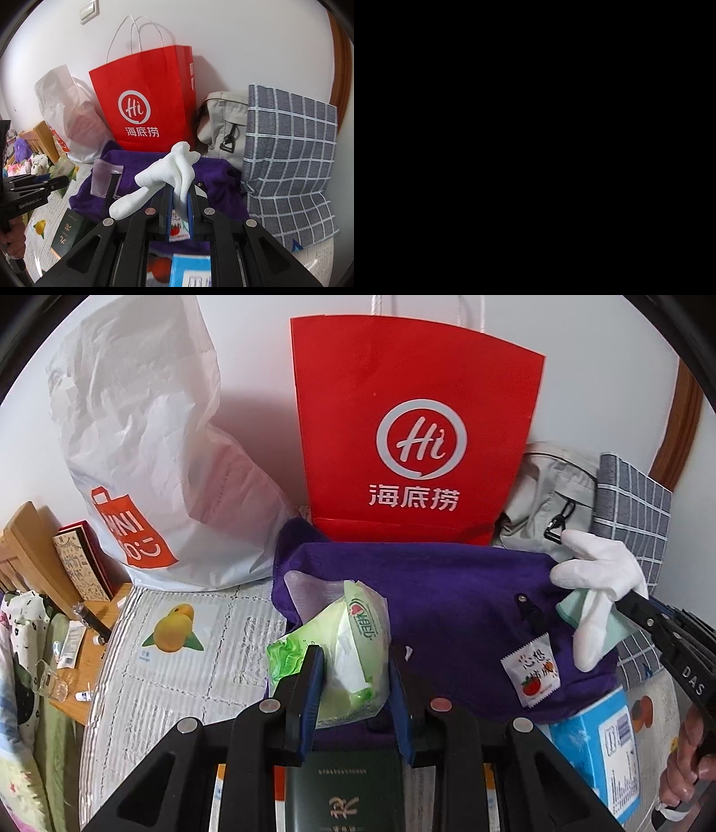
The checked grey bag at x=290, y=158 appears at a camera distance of 19.2 centimetres.
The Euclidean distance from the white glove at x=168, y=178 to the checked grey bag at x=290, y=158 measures 22.9 centimetres.
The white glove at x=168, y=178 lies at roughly 11.4 centimetres from the camera.
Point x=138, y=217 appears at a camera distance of 6.7 centimetres.
